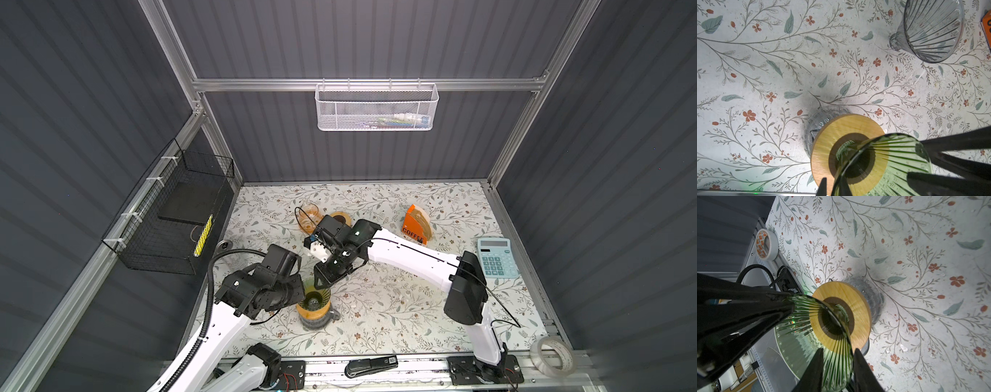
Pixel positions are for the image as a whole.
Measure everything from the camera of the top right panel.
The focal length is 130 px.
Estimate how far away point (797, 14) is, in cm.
21.9
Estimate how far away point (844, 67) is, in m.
0.250
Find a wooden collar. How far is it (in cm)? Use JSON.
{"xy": [834, 135], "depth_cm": 14.6}
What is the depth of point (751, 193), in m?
0.236
